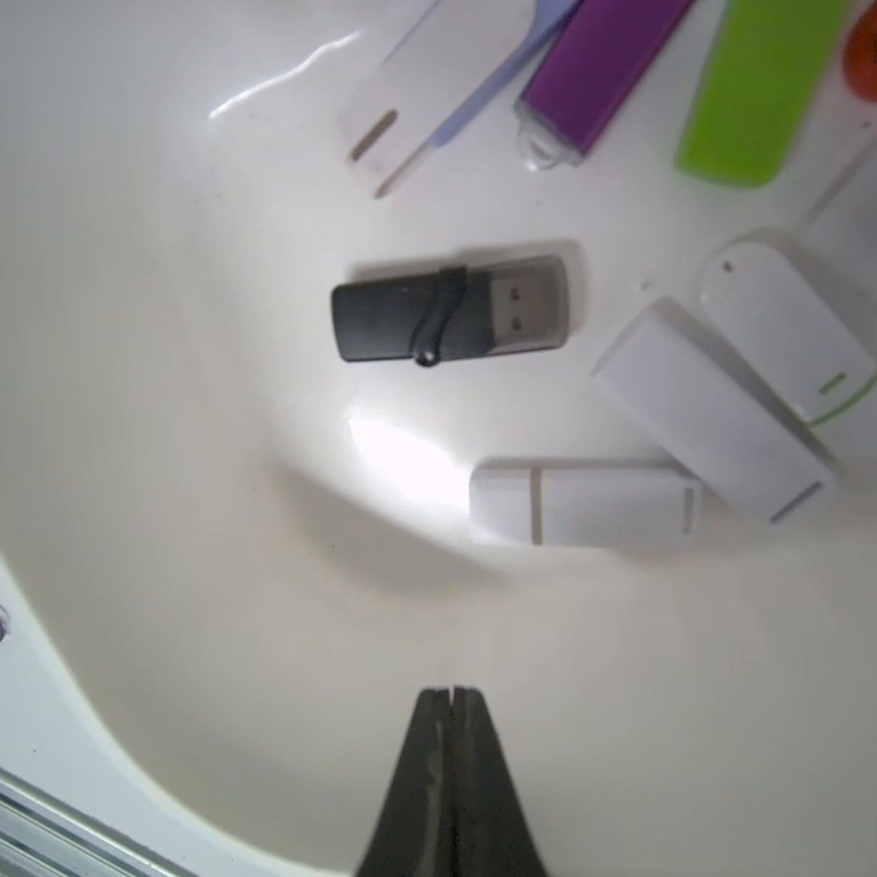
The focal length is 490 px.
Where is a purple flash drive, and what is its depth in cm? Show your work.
Location: (613, 38)
Edges: (554, 44), (628, 95)
Span in pixels = √((628 − 554)² + (95 − 44)²) = 90 px
Real span ≈ 1.7 cm
Distance from the camera = focal length × real span ÷ span in pixels = 490 × 1.7 ÷ 90 = 9.3 cm
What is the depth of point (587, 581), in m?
0.13
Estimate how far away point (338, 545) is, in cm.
13.6
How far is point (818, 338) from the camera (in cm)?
10.5
